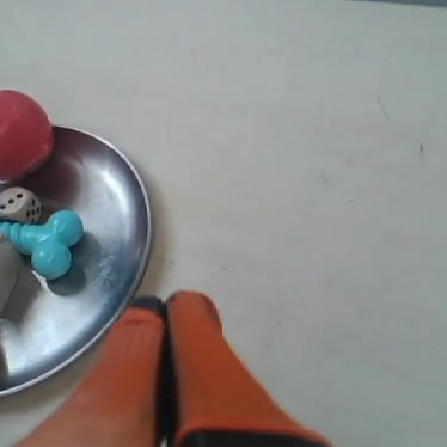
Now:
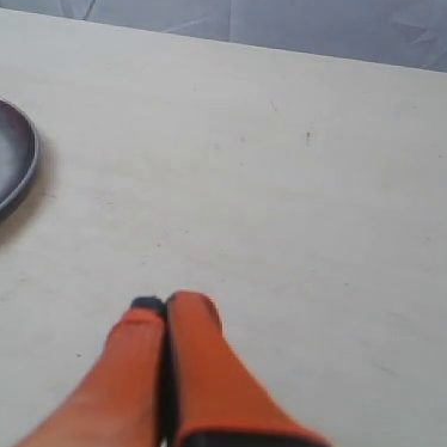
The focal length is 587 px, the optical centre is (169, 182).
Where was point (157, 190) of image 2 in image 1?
[269, 245]
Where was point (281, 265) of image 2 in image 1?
[401, 342]
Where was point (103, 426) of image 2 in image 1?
on the gripper
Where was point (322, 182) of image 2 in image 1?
[438, 220]
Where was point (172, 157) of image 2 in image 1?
[279, 196]
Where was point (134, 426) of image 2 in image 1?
on the gripper
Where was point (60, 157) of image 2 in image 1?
[169, 205]
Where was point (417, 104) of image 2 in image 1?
out of view
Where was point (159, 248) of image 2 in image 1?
[280, 324]
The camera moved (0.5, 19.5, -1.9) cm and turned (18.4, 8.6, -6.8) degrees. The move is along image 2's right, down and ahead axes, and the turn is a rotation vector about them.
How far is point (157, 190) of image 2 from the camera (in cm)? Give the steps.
Same point in image 1: (269, 245)
Lens distortion: small
With the camera's turn undone = (269, 245) rotated by (-18.4, -8.6, 6.8) degrees = (164, 455)
Shift in y = 455 - 190 = 265 px
Pixels from centre = 455 - 182 = 273 px
Depth = (focal length * move down - pixels from centre * move ahead) / shift = (587 * 19.5 - 273 * (-1.9)) / 265 = (11446.5 - (-518.7)) / 265 = 11965.2 / 265 = 45.2 cm
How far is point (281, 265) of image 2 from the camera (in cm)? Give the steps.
Same point in image 1: (401, 342)
Lens distortion: small
With the camera's turn undone = (401, 342) rotated by (-18.4, -8.6, 6.8) degrees = (298, 584)
Shift in y = 584 - 265 = 319 px
Pixels from centre = 584 - 182 = 402 px
Depth = (focal length * move down - pixels from centre * move ahead) / shift = (587 * 19.5 - 402 * (-1.9)) / 319 = (11446.5 - (-763.8)) / 319 = 12210.3 / 319 = 38.3 cm
